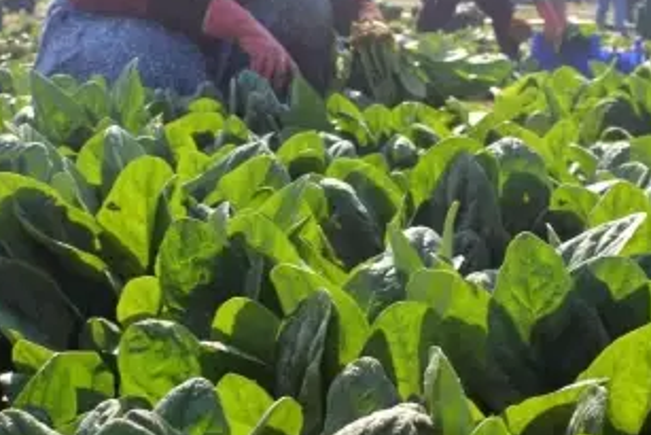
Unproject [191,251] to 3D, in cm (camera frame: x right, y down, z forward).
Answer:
(-18, 5, 179)

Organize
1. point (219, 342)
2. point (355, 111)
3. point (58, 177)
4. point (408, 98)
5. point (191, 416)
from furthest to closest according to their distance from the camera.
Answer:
point (408, 98), point (355, 111), point (58, 177), point (219, 342), point (191, 416)

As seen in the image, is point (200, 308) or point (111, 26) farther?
point (111, 26)

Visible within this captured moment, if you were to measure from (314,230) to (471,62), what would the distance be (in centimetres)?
329

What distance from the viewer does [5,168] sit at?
2.34m

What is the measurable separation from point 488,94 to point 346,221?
324 centimetres

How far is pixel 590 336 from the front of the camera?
1.54 m

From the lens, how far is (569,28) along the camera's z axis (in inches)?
368

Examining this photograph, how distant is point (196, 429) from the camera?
130 cm

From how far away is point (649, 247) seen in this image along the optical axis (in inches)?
74.0

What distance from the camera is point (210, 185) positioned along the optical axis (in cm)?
236

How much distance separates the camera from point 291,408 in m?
1.29

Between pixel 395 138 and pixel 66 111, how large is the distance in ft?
2.62

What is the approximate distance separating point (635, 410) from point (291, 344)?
407 millimetres

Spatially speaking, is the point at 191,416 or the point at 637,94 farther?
the point at 637,94

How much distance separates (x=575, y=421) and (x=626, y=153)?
1.84 meters

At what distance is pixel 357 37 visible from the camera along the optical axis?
4.60 metres

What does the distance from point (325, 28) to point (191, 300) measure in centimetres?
310

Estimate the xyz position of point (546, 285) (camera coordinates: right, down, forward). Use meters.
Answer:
(0.26, 0.08, 1.54)

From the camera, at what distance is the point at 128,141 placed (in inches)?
94.6

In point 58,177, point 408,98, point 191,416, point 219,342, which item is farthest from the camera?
point 408,98

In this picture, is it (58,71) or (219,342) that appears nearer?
(219,342)

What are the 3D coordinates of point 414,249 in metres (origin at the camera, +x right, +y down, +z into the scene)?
(0.12, 0.04, 1.77)
